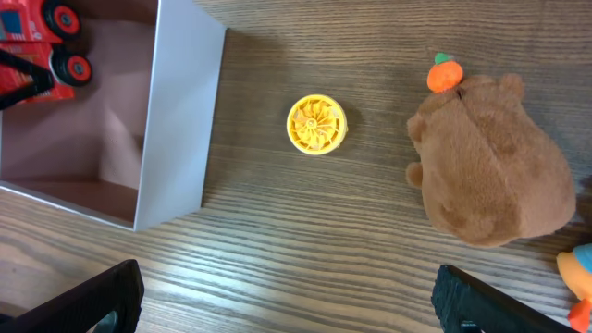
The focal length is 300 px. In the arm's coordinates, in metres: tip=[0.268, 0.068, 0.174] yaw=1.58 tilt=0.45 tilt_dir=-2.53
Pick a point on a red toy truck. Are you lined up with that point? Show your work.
Red toy truck: pixel (43, 69)
Where the gripper would land: (347, 191)
Gap right in the image ~ -0.276 m
Gap up in the image ~ 0.112 m
Image right, in the arm's axes = (cos(yaw), sin(yaw)) = (cos(1.58), sin(1.58)) = (-0.009, 1.000)
Image up, in the arm's axes = (-sin(yaw), cos(yaw)) = (-1.000, -0.009)
Move = gap right * image right + gap up * image up = -0.276 * (-0.009, 1.000) + 0.112 * (-1.000, -0.009) = (-0.110, -0.277) m
Goal = tip + move = (0.268, 0.068) + (-0.110, -0.277) = (0.158, -0.209) m
Length of the move = sqrt((-0.110)**2 + (-0.277)**2) = 0.298 m
Lined up (within 0.02 m)? 0.298 >= 0.02, so no
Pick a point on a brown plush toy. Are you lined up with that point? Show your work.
Brown plush toy: pixel (492, 175)
Where the gripper would land: (347, 191)
Gap right in the image ~ 0.085 m
Gap up in the image ~ 0.026 m
Image right, in the arm's axes = (cos(yaw), sin(yaw)) = (cos(1.58), sin(1.58)) = (-0.009, 1.000)
Image up, in the arm's axes = (-sin(yaw), cos(yaw)) = (-1.000, -0.009)
Move = gap right * image right + gap up * image up = 0.085 * (-0.009, 1.000) + 0.026 * (-1.000, -0.009) = (-0.027, 0.085) m
Goal = tip + move = (0.268, 0.068) + (-0.027, 0.085) = (0.241, 0.153) m
Length of the move = sqrt((-0.027)**2 + 0.085**2) = 0.089 m
Lined up (within 0.02 m)? 0.089 >= 0.02, so no
